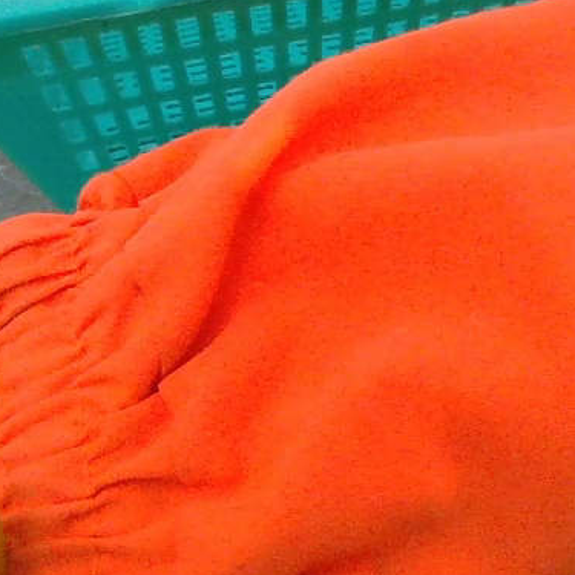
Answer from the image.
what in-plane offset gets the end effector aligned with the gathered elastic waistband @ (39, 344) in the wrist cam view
The alignment correction needed for the gathered elastic waistband @ (39, 344) in the tool frame is 1.7 in left and 1.0 in up.
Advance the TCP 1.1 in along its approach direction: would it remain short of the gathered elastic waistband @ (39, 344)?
No
